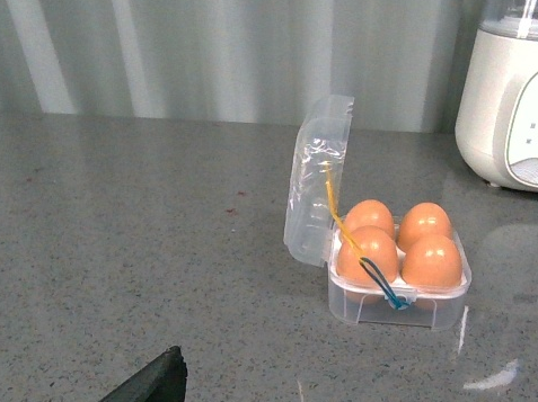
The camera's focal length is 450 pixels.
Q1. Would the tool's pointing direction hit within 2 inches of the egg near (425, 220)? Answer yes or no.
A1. no

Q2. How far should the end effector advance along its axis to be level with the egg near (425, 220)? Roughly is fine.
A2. 9 inches

